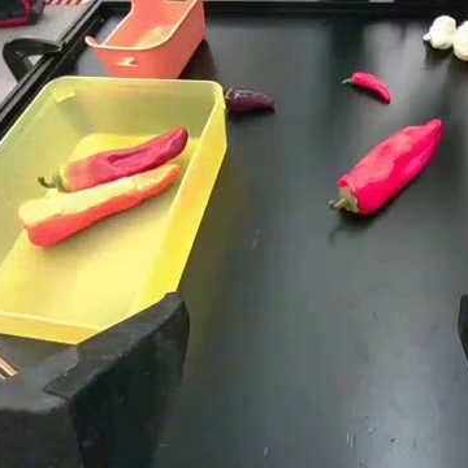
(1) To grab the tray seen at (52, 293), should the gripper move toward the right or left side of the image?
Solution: left
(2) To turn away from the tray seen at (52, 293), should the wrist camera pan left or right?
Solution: right
